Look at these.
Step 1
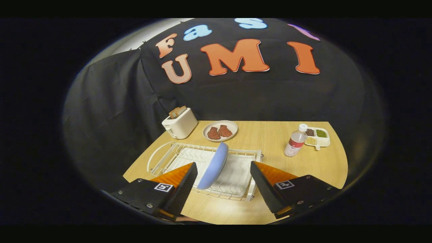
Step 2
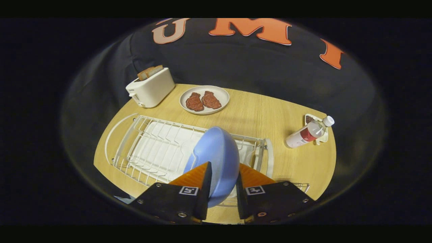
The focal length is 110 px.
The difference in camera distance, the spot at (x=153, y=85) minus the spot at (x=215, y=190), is 265 millimeters.
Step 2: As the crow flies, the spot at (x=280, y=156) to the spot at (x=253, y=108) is 232 millimeters.
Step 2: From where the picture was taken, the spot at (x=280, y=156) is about 317 millimeters away.
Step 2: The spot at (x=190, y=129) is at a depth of 356 millimeters.
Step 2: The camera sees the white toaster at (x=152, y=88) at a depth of 352 millimeters.
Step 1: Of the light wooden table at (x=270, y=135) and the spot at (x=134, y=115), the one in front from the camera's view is the light wooden table at (x=270, y=135).
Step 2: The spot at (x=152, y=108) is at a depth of 423 millimeters.
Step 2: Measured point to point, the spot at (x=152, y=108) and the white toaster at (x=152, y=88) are 110 millimeters apart.
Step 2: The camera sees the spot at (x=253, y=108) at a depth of 420 millimeters.
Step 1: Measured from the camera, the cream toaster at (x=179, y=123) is 582 millimeters away.
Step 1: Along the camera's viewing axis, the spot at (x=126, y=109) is 709 millimeters out.
